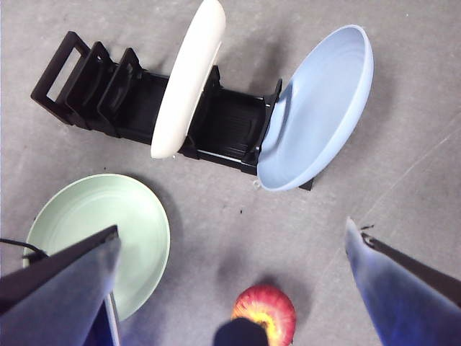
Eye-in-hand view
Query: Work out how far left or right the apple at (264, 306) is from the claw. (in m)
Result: 0.030 meters to the right
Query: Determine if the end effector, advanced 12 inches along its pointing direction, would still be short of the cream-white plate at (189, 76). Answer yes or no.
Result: no
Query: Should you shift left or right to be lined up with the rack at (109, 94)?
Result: left
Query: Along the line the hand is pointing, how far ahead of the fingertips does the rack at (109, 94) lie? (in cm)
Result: 33.9 centimeters
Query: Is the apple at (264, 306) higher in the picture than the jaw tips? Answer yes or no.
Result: no
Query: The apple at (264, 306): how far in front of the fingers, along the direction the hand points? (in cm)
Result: 14.8 centimeters
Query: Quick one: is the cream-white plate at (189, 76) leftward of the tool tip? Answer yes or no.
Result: yes
